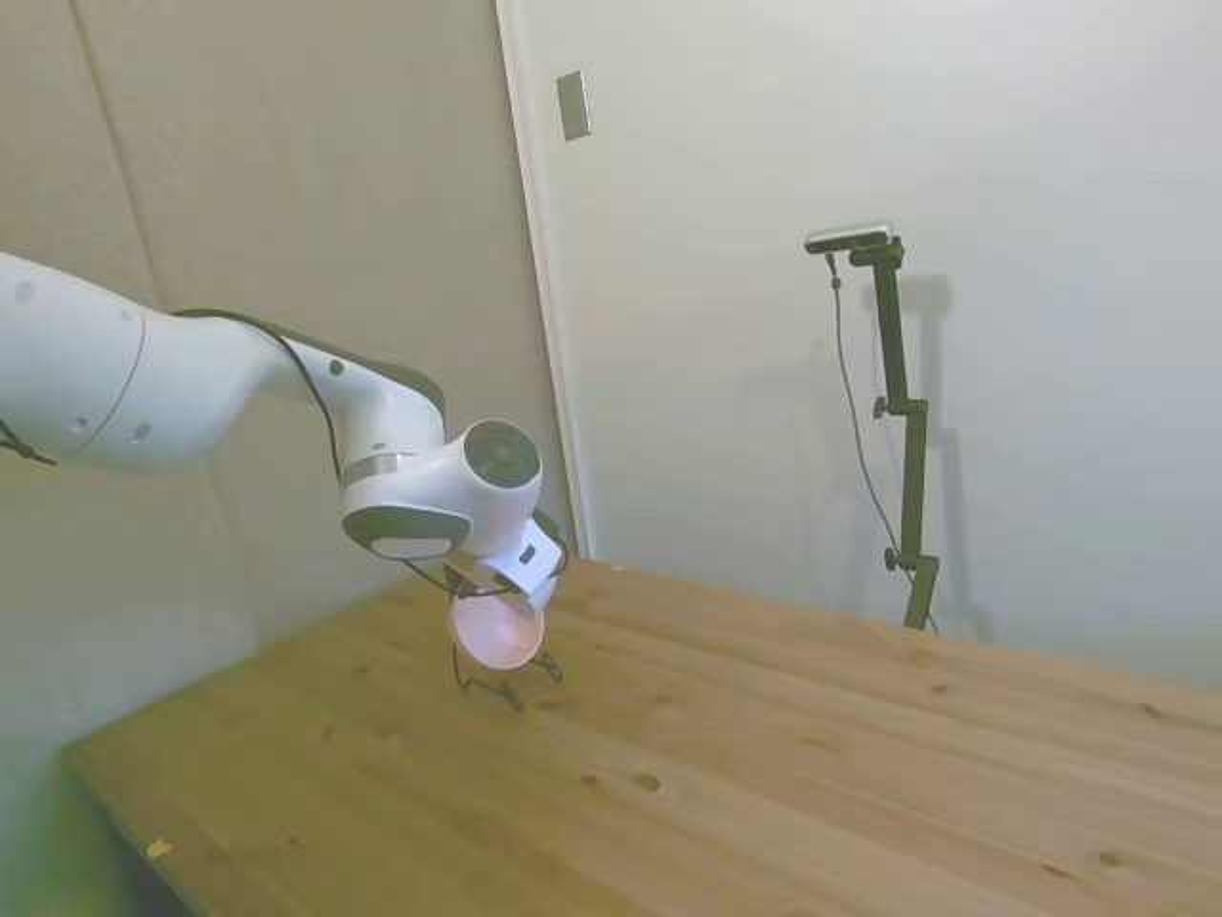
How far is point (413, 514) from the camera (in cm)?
64.1
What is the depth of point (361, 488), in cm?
64.3
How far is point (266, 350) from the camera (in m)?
0.572
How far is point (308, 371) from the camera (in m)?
0.623
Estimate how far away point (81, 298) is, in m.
0.442
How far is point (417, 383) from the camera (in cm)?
70.4
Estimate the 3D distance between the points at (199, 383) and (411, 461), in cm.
19.2
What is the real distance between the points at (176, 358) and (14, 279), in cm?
9.0
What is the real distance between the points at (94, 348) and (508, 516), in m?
0.335
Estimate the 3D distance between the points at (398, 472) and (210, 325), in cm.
18.4
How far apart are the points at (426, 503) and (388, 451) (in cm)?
5.9
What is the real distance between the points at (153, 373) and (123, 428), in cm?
3.8
